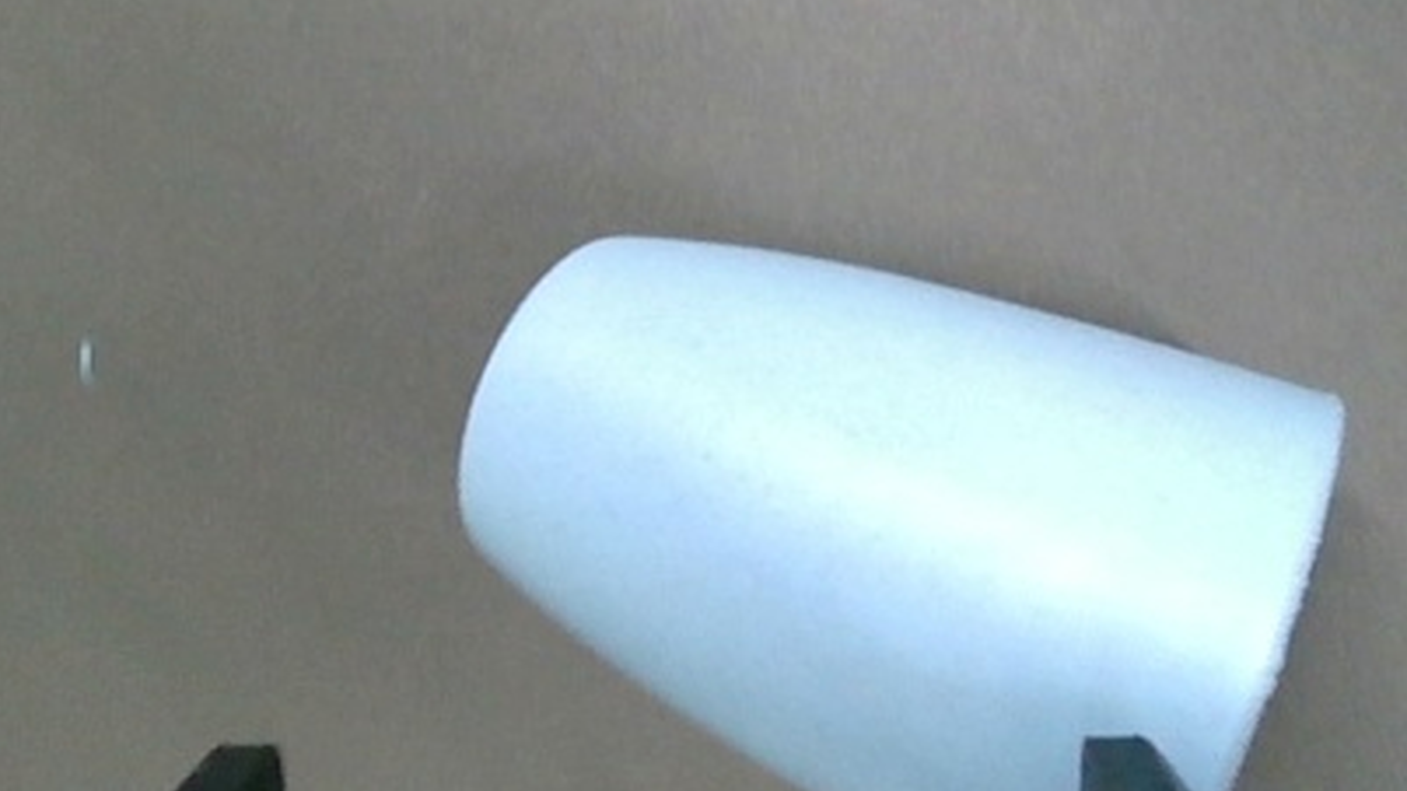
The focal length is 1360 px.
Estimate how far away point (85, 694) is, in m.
0.27
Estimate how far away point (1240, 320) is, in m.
0.21
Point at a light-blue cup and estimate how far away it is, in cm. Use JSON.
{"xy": [922, 537], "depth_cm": 16.3}
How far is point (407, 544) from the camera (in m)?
0.25
